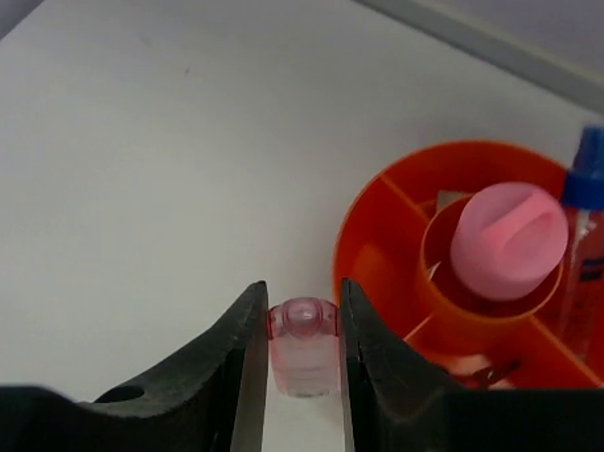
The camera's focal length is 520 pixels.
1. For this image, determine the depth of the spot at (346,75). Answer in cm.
42.7 centimeters
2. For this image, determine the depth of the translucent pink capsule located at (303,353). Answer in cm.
13.8 centimeters
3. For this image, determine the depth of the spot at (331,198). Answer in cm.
38.4 centimeters
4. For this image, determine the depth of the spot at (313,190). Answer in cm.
38.9 centimeters
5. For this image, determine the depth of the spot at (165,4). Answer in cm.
48.9 centimeters
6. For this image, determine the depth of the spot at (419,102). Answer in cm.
40.8 centimeters
